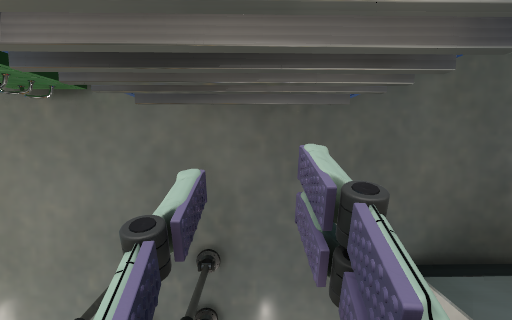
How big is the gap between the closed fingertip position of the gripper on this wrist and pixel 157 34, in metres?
0.218

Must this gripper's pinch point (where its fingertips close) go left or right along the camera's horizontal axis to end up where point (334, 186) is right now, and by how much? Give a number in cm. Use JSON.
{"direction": "right", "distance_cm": 2.8}

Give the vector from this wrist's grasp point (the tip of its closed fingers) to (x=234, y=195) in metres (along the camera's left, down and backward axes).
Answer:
(0.085, 0.124, -0.999)

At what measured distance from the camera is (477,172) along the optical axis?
1.144m

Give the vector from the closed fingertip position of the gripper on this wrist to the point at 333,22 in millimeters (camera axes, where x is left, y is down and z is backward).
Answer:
(-77, -153, -142)

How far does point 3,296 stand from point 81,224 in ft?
1.462

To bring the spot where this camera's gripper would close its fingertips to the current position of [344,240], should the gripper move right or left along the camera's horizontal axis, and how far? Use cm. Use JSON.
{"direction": "right", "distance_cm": 3.1}

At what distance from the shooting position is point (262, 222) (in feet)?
3.742

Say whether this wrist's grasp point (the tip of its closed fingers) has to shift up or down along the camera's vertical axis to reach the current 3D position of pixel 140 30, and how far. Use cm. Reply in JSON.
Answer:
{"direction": "up", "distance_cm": 14.4}

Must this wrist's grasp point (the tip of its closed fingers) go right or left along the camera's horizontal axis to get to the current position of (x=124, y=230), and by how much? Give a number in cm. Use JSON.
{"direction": "left", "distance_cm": 4.1}

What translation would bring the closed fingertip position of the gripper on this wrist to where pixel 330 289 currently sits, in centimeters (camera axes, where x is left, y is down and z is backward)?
(-3.0, 2.9, 2.5)

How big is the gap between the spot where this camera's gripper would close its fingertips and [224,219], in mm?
1039

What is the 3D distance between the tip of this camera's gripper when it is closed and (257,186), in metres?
1.002

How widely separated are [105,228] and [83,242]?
10.7 centimetres

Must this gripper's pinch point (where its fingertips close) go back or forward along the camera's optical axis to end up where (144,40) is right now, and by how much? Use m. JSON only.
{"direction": "forward", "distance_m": 0.139}

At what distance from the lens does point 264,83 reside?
0.462 meters

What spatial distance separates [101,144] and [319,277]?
1.182 meters

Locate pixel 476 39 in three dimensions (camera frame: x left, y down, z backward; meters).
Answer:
(-0.218, -0.119, -0.276)

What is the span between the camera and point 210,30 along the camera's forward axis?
26.9 cm

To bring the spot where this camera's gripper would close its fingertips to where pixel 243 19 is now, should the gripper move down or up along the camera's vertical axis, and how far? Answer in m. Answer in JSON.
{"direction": "up", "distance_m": 0.155}
